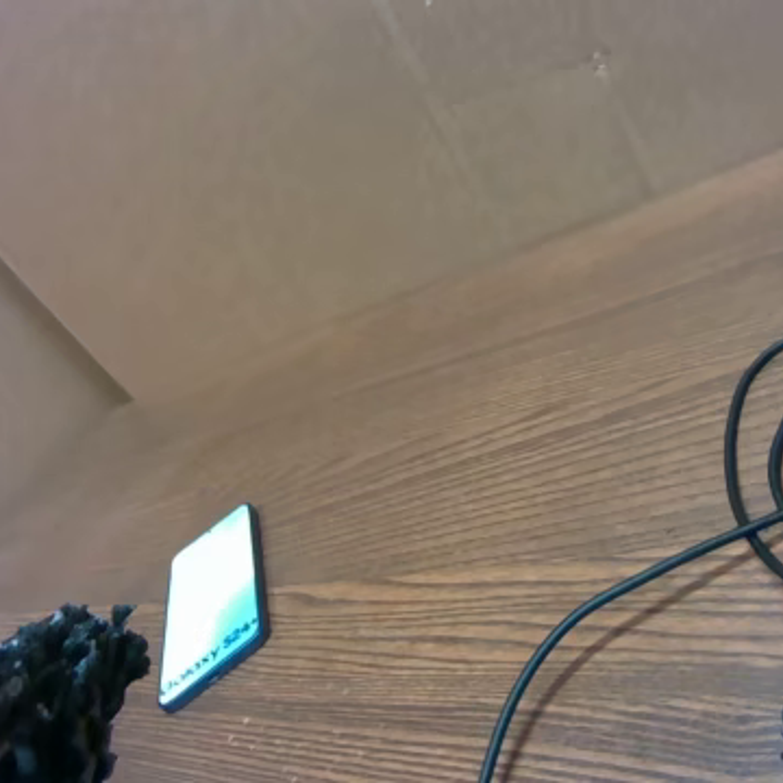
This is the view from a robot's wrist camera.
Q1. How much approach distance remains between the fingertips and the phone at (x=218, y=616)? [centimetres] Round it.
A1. 27 centimetres.

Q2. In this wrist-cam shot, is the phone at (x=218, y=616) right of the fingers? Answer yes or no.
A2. No.

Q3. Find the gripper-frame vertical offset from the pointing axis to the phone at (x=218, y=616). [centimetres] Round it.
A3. 24 centimetres down.

